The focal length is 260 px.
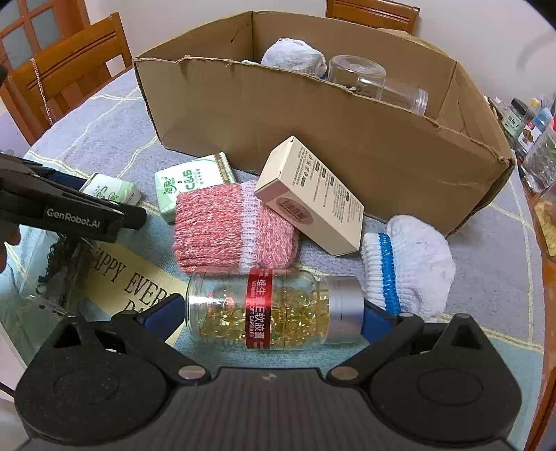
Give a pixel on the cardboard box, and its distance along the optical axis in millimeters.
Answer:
(312,132), 151 millimeters

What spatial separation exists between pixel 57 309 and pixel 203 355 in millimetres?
113

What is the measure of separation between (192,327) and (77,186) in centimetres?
19.0

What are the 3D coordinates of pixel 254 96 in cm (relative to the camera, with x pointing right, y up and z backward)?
(-0.9, 8.9, -14.6)

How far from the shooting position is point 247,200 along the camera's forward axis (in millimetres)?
163

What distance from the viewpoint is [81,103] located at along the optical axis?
1.107 ft

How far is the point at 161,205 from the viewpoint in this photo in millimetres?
184

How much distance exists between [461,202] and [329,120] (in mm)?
106

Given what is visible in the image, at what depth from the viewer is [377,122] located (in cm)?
12.5

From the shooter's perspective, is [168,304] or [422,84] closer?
[168,304]

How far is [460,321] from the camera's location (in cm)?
7.1

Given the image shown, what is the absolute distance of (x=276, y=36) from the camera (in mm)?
276

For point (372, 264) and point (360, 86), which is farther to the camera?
point (360, 86)

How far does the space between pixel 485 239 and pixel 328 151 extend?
18.8 centimetres

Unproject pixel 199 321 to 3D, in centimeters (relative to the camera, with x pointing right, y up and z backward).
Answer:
(-3.5, -4.2, -12.3)

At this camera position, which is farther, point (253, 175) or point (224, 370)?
point (253, 175)

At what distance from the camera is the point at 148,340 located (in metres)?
0.069

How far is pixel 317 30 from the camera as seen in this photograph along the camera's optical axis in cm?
24.9
